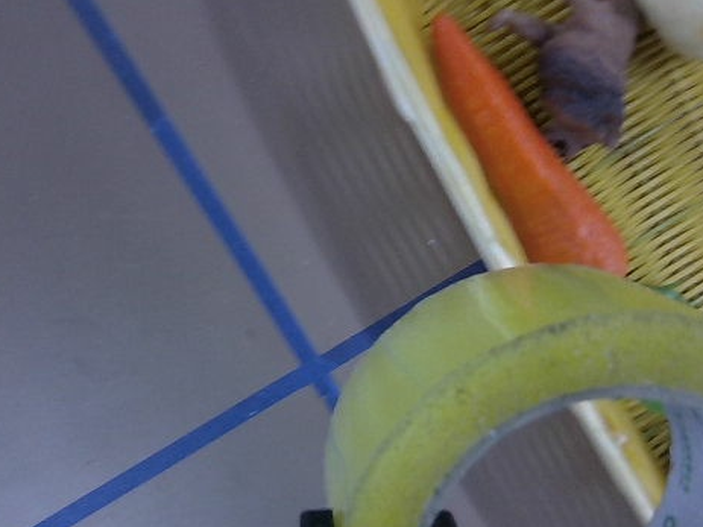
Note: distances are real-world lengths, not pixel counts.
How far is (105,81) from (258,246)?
99 mm

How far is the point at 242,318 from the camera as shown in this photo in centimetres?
33.6

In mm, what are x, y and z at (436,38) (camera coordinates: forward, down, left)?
(314, -98, -37)

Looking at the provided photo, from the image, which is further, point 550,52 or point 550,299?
point 550,52

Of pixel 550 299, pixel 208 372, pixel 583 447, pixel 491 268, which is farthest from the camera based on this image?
pixel 583 447

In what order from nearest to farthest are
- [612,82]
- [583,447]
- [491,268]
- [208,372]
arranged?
[491,268]
[612,82]
[208,372]
[583,447]

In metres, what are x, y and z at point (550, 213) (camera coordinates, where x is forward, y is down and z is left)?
(0.319, -0.022, -0.088)

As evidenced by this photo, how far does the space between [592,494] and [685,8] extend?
0.24 meters

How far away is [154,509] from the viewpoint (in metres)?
0.34

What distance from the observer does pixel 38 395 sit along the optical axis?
32.3 cm

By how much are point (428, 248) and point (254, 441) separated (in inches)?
5.06

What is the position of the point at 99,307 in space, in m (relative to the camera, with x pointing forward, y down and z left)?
(0.323, 0.020, 0.117)

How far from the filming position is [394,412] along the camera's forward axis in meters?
0.13

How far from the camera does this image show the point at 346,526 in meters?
0.13

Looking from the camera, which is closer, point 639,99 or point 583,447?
point 639,99

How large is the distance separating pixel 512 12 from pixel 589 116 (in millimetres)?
56

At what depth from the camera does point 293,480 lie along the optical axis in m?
0.35

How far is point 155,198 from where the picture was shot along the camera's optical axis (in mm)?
322

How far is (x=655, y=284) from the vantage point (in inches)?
14.54

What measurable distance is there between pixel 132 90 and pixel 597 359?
9.96 inches

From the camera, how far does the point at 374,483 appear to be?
5.11 inches

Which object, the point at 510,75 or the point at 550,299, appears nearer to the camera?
the point at 550,299

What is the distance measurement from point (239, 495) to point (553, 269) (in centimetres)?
24.6
